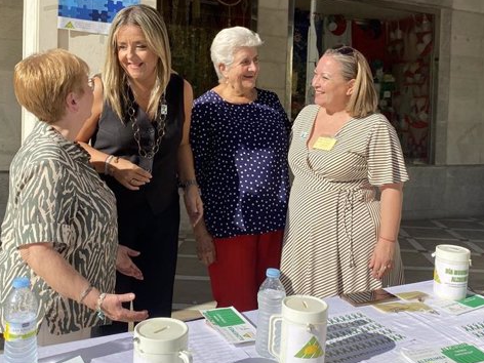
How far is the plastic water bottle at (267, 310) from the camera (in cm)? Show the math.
Edges: (276, 268), (259, 356)
Physical span ≈ 24.8 cm
Span in pixels = sqrt((276 - 259)^2 + (356 - 268)^2) = 90 px
Focal length ≈ 520 px
Depth = focal length * physical span / span in pixels = 520 * 24.8 / 90 = 143.3 cm
